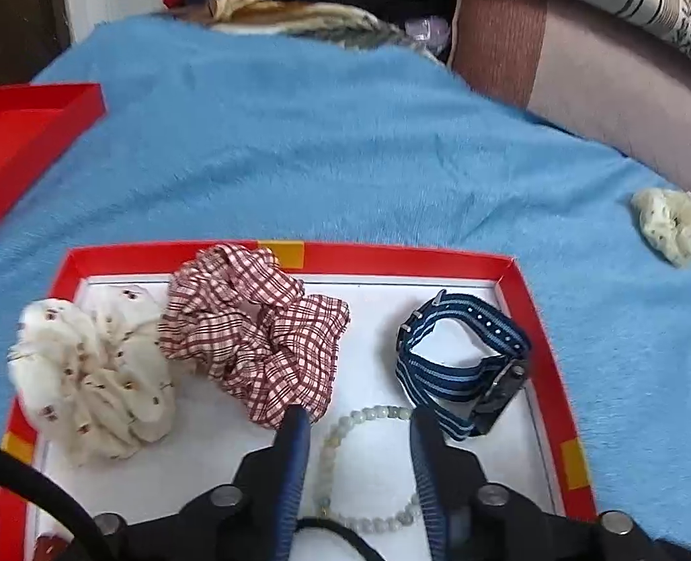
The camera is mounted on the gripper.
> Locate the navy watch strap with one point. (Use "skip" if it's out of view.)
459,351
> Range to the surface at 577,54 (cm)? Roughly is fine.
41
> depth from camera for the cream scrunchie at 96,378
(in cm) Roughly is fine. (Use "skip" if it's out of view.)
15
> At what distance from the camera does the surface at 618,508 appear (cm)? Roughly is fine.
17
